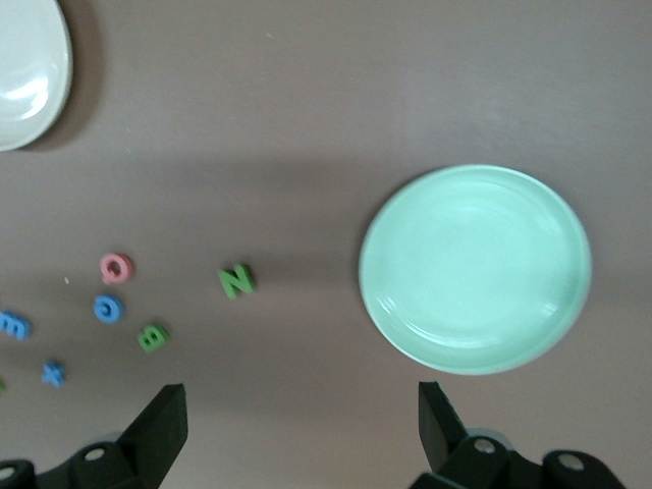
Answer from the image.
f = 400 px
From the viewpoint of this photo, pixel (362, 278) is 14.6 inches away.
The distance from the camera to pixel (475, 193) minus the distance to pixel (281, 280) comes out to -2.1 inches.
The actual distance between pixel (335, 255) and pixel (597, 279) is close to 9.7 inches.
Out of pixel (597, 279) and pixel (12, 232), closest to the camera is pixel (597, 279).
